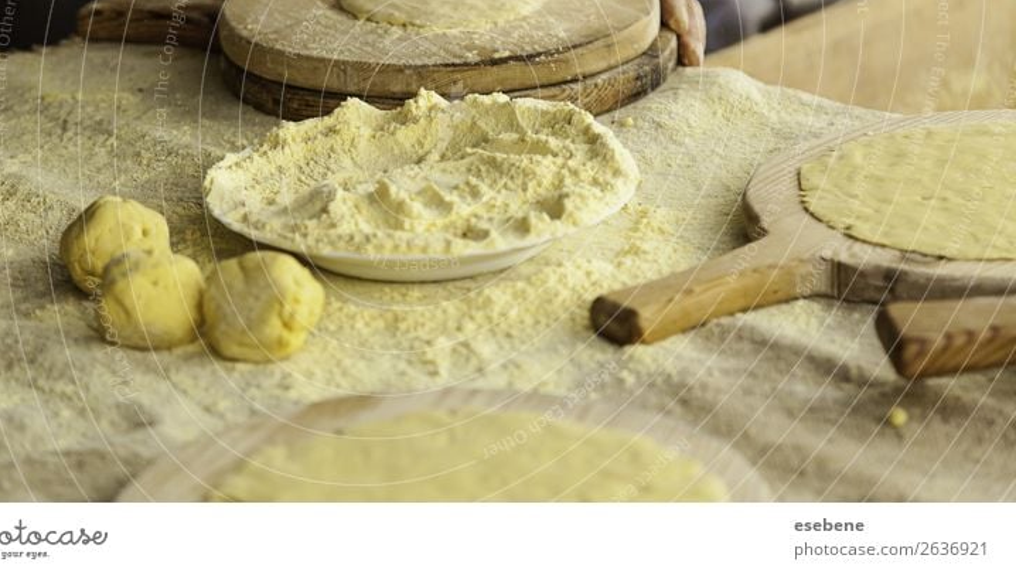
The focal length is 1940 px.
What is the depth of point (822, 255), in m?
0.879
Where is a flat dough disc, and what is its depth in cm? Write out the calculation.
Location: (469, 466)
Edges: (218, 483), (715, 479)
Span in pixels = sqrt((715 - 218)**2 + (483 - 479)**2) = 497 px
Physical span ~ 20.0 cm
Distance from the camera = focal length * physical span / span in pixels = 1940 * 20.0 / 497 = 78.1 cm
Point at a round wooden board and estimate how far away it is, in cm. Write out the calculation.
Location: (348, 412)
Edges: (122, 492), (728, 446)
Span in pixels = sqrt((728 - 122)**2 + (492 - 446)**2) = 608 px
Physical span ~ 24.6 cm
Distance from the camera = focal length * physical span / span in pixels = 1940 * 24.6 / 608 = 78.5 cm
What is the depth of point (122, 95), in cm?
113.6
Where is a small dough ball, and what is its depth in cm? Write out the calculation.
Location: (261, 306)
Edges: (203, 329), (320, 285)
Span in pixels = sqrt((320 - 203)**2 + (329 - 285)**2) = 125 px
Physical span ~ 5.4 cm
Distance from the camera = focal length * physical span / span in pixels = 1940 * 5.4 / 125 = 83.8 cm
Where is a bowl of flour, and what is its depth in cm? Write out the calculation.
Location: (425, 184)
Edges: (208, 201), (637, 172)
Span in pixels = sqrt((637 - 208)**2 + (201 - 172)**2) = 430 px
Physical span ~ 20.4 cm
Distance from the camera = focal length * physical span / span in pixels = 1940 * 20.4 / 430 = 92.0 cm
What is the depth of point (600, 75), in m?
1.094
